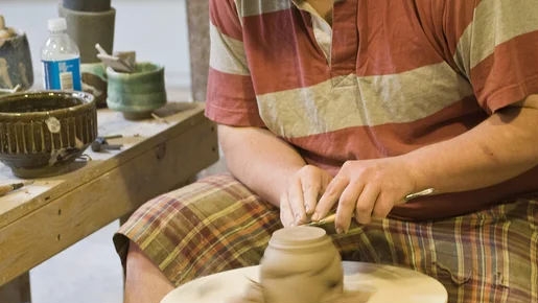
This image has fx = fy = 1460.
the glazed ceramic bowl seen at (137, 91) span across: 0.4 feet
